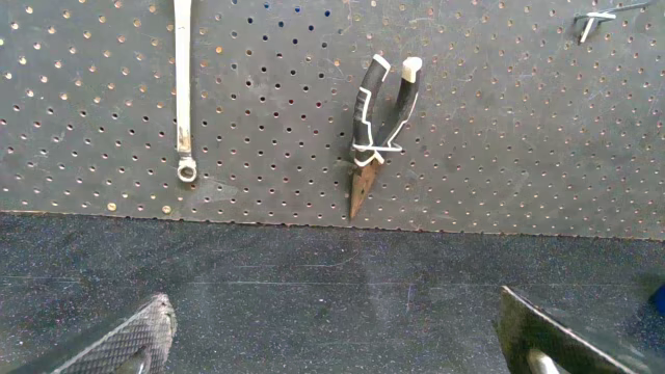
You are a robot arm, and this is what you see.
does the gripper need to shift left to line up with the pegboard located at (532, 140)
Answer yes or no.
no

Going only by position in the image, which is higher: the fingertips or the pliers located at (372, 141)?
the pliers located at (372, 141)

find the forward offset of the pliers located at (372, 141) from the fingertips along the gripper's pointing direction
8.8 inches

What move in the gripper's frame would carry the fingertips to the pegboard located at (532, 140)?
right: 8.0 inches, then down: 1.6 inches, then forward: 11.2 inches

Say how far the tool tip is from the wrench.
10.5 inches

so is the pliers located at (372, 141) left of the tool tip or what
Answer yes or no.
no

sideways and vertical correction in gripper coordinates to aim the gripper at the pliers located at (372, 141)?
right: 1.1 inches, then down: 1.0 inches

